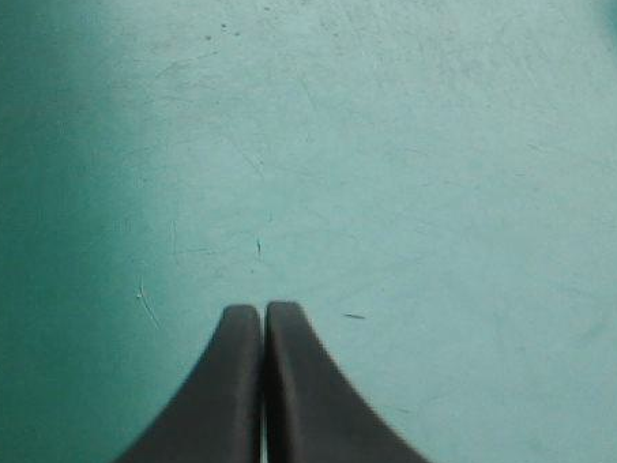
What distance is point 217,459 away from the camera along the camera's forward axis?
0.073m

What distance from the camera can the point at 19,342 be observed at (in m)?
0.257

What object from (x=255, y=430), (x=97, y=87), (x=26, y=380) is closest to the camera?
(x=255, y=430)

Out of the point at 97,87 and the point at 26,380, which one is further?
the point at 97,87

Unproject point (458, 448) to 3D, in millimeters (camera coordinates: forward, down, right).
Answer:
(258, 78, 54)

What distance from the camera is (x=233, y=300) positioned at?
0.904 feet

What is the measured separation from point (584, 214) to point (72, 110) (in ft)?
0.800

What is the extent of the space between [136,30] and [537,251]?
0.745ft

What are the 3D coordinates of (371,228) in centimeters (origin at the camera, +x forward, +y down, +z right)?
(30.1, -0.2, 2.8)

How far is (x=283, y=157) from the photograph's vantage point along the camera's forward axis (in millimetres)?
316

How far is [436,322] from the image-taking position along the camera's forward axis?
0.282m

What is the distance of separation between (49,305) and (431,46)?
23.5 centimetres

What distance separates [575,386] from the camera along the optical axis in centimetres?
27.6

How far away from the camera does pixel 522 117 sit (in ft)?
1.133

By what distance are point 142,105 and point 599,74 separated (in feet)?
0.790

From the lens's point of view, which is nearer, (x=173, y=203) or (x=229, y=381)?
(x=229, y=381)

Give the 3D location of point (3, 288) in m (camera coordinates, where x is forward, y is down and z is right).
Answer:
(0.267, 0.023, -0.123)

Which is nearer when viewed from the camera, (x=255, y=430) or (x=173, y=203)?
(x=255, y=430)

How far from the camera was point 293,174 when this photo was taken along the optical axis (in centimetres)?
31.1

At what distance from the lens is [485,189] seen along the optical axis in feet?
1.048

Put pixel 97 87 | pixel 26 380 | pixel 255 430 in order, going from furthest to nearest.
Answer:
pixel 97 87, pixel 26 380, pixel 255 430

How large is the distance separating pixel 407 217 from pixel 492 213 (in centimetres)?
3.9

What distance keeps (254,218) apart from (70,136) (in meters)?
0.097
